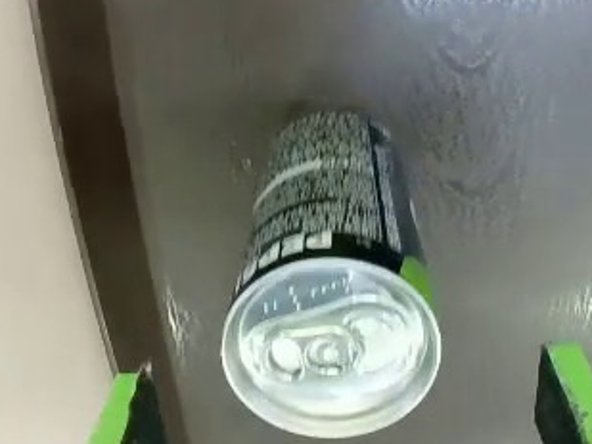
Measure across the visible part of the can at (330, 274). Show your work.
Actual size ≈ 4.4 cm
Edge pixels: (240, 274), (426, 274)
Size in the image = 426 - 240 = 186 px
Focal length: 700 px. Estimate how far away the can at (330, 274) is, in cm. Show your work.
Distance from the camera = focal length · actual size / size in the image = 700 · 4.4 / 186 = 16.6 cm
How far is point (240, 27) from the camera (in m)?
0.250
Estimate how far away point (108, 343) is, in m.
0.274
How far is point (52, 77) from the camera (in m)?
0.234
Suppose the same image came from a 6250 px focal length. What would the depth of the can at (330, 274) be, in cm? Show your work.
Distance from the camera = focal length · actual size / size in the image = 6250 · 4.4 / 186 = 147.8 cm
